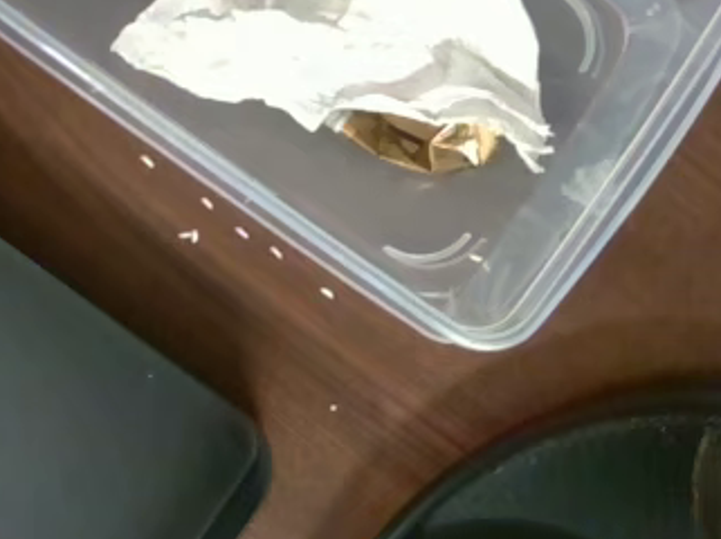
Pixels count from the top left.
[request] Looking at this image, is the gold wrapper scrap to the left of the gripper? Answer in JSON.
[reply] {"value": false}
[request] Quick question: up or down in the image to get the gripper closer to the white tissue? Answer in JSON.
[reply] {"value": "up"}
[request] To get to the white tissue, what vertical direction in the photo does the gold wrapper scrap need to move in? Answer in JSON.
[reply] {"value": "up"}
